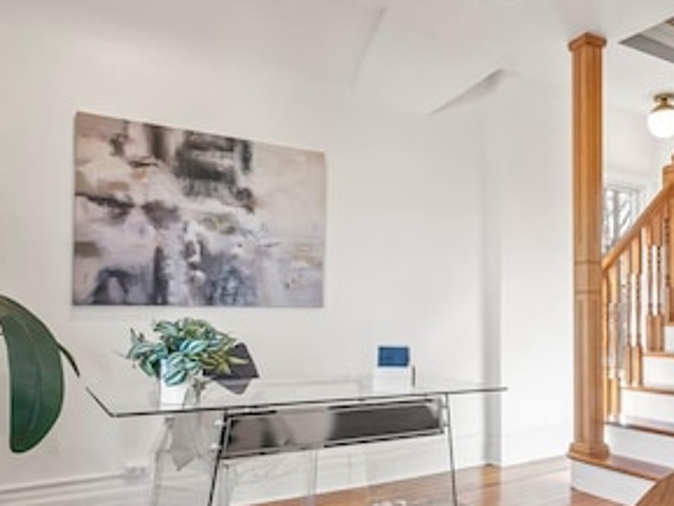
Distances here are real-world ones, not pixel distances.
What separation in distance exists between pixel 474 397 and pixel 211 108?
244 centimetres

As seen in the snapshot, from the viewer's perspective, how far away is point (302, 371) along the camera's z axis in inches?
146

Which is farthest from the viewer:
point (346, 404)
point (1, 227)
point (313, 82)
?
point (313, 82)

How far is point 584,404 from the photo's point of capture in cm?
339

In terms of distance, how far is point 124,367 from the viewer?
3.37 meters

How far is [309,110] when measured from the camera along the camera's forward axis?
384cm

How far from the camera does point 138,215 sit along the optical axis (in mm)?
3449

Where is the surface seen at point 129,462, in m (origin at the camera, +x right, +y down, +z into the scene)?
(-0.99, 1.07, 3.36)

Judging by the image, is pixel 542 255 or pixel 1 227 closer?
pixel 1 227

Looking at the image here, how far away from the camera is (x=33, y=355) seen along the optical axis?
257cm

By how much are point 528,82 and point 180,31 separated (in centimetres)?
235

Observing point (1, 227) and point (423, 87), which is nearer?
point (1, 227)

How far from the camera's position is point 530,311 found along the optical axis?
429 centimetres

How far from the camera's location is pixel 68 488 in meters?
3.25

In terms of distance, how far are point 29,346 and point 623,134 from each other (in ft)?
15.8

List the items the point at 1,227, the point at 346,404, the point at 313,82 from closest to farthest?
the point at 346,404
the point at 1,227
the point at 313,82

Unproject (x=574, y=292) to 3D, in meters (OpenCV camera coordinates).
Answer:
(1.42, 0.24, 3.47)

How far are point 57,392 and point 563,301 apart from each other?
3328 mm

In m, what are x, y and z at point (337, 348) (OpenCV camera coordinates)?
(0.04, 0.58, 3.79)

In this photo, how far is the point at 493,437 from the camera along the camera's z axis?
415 cm

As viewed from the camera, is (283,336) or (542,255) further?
(542,255)

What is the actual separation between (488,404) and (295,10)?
2.77 meters

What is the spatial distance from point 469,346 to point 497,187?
114 centimetres
